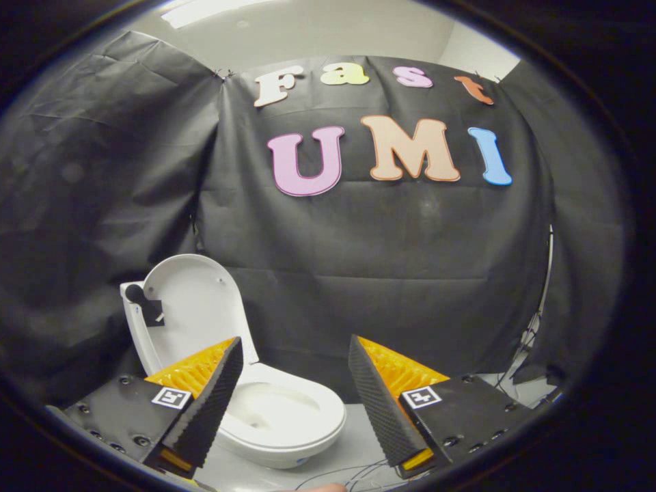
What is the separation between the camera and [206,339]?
506mm

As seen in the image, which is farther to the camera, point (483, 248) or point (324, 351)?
point (324, 351)

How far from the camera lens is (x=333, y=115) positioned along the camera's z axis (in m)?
0.710

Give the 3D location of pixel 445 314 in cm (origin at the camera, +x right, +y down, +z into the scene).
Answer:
(40.6, 25.7, 65.2)

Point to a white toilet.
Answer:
(276, 416)

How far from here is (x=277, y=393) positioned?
46.8 centimetres

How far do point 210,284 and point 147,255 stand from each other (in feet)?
0.969

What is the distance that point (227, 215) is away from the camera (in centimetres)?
82.0

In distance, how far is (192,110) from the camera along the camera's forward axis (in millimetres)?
725

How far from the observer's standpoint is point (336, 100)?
0.703 m

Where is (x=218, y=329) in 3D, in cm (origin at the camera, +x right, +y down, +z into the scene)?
(-31.2, 27.6, 55.0)

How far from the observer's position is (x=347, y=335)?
72.7cm

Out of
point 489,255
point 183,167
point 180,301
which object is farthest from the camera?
point 183,167

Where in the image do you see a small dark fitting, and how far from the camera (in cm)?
[147, 303], 37.3 cm

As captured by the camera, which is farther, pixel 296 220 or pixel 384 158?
pixel 296 220

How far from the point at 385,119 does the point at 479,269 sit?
0.670 meters

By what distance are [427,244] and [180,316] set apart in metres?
0.754

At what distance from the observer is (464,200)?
2.082 ft

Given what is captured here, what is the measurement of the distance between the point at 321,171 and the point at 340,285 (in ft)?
1.473
